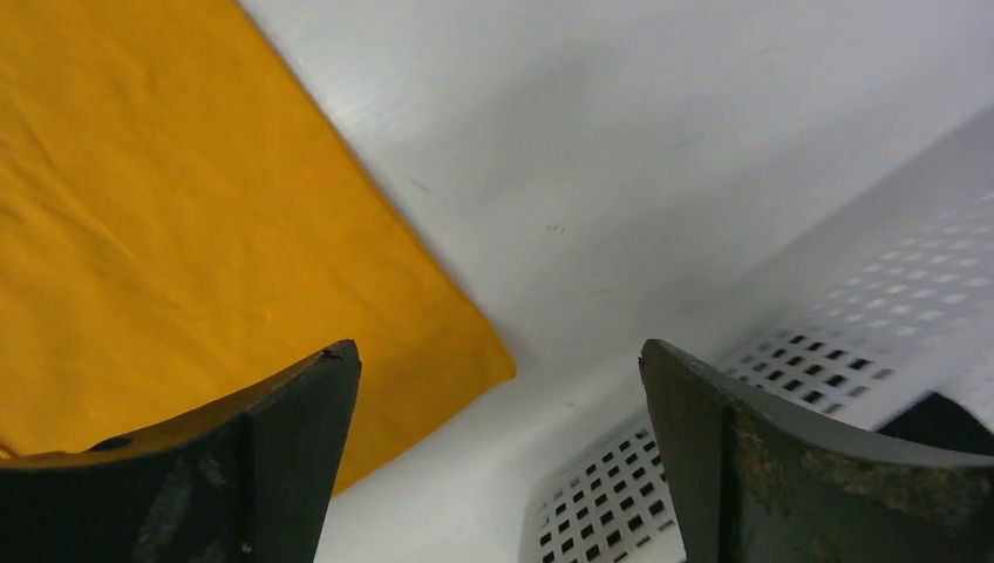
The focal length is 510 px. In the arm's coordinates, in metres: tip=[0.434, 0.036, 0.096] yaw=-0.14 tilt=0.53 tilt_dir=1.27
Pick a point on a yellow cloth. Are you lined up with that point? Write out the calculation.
Yellow cloth: pixel (212, 251)
Spot straight below the gripper: (482, 258)
Gap right in the image: about -0.118 m
Gap up in the image: about 0.010 m
Image right, in the arm's axes = (cos(yaw), sin(yaw)) = (cos(-0.14), sin(-0.14)) = (0.990, -0.140)
Image up, in the arm's axes = (-sin(yaw), cos(yaw)) = (0.140, 0.990)
Move = gap right * image right + gap up * image up = -0.118 * (0.990, -0.140) + 0.010 * (0.140, 0.990) = (-0.115, 0.026) m
New position = tip + move = (0.434, 0.036) + (-0.115, 0.026) = (0.319, 0.062) m
Length of the move = sqrt((-0.115)^2 + 0.026^2) = 0.118 m
Lined up (within 0.02 m)? 0.118 >= 0.02, so no
